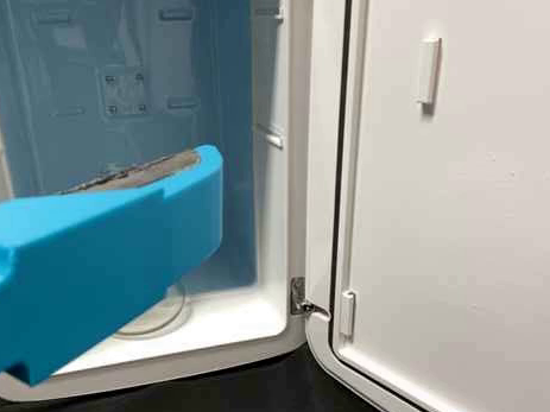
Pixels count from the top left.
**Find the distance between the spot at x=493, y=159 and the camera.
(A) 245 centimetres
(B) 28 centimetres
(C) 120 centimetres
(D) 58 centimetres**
(B)

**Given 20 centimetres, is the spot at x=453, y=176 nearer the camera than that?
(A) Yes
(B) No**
(B)

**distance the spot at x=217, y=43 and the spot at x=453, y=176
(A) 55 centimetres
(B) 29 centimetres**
(B)

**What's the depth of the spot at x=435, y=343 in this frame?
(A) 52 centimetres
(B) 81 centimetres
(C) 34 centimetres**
(C)

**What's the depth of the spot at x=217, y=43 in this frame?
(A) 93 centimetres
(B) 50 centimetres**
(B)

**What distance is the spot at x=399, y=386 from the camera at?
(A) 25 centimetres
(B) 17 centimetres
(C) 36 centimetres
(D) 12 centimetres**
(C)

